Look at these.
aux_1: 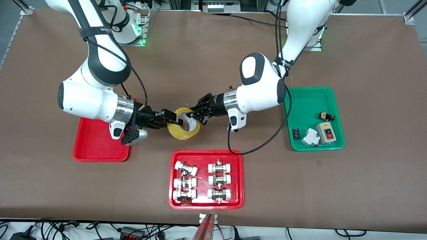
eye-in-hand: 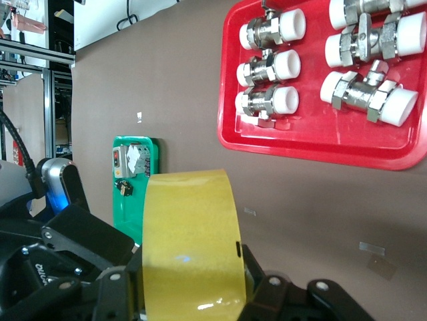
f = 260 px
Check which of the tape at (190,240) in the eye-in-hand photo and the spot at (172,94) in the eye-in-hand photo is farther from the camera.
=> spot at (172,94) in the eye-in-hand photo
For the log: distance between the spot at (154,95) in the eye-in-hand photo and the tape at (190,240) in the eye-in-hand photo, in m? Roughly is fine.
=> 0.66
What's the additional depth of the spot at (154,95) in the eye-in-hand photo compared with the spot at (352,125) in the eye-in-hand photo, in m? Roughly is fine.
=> 0.37
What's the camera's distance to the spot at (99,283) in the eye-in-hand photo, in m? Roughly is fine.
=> 0.11
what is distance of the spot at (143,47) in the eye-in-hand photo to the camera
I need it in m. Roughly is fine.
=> 0.76
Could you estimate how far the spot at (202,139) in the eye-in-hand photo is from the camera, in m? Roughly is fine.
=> 0.59
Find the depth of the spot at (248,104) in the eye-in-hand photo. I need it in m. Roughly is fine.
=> 0.43
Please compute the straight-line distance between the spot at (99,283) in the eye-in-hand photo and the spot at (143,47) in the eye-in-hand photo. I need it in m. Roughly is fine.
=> 0.77
